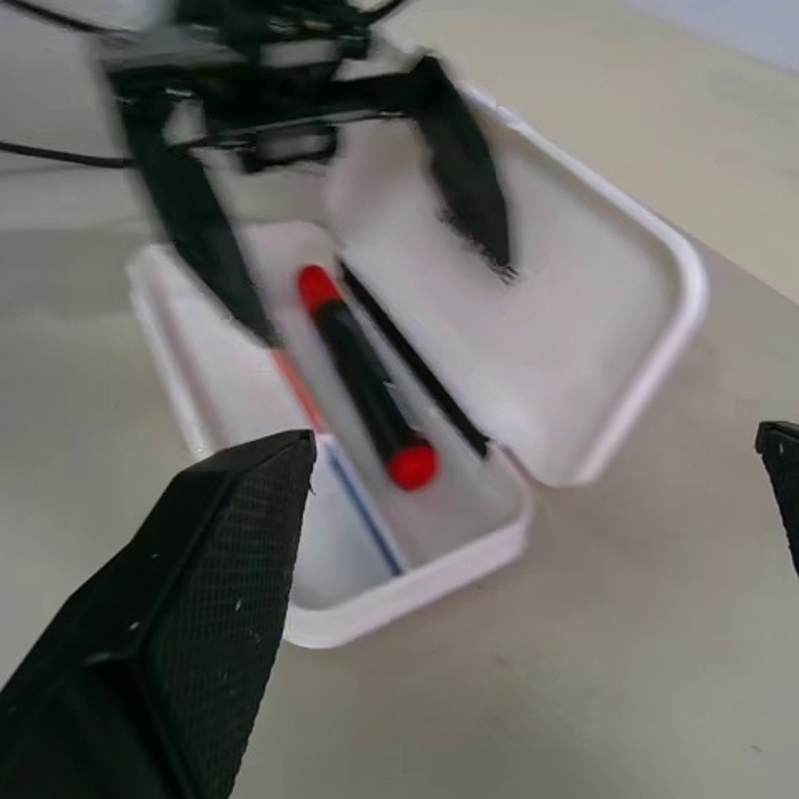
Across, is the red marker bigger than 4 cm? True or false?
False.
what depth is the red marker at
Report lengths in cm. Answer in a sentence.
The camera's distance to the red marker comes out to 22.6 cm.
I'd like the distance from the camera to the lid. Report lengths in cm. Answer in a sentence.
The lid appears at a camera distance of 23.6 cm.
